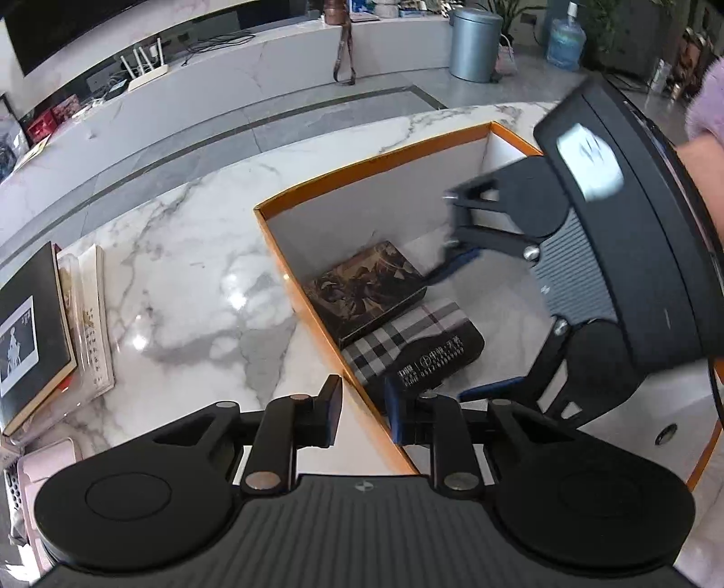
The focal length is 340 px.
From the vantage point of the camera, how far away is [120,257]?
1.082 ft

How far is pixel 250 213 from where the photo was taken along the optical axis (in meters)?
0.351

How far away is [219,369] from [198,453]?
8.25 inches

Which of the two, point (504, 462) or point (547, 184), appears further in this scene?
point (547, 184)

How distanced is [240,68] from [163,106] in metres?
0.361

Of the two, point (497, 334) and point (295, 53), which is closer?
point (497, 334)

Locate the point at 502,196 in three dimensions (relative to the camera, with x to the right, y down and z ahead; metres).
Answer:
(0.076, -0.056, 0.165)

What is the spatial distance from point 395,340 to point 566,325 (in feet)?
0.395

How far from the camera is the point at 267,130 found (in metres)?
1.135

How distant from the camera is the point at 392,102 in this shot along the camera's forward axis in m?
1.210

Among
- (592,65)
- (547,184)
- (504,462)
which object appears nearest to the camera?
(504,462)

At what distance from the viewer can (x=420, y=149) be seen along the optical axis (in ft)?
0.749

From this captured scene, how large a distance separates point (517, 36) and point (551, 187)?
2.447m

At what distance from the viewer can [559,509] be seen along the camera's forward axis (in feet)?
0.148

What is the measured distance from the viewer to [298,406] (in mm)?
97

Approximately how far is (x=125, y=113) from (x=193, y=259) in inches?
51.00

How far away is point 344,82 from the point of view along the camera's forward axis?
1.329 m

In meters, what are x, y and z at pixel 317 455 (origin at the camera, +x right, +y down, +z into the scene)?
(-0.031, 0.109, 0.220)

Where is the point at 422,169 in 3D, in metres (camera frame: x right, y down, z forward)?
(0.047, -0.101, 0.243)

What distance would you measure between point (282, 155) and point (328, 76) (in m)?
1.218

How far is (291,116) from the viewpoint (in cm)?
118.0

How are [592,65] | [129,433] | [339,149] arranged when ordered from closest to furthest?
[129,433] < [339,149] < [592,65]
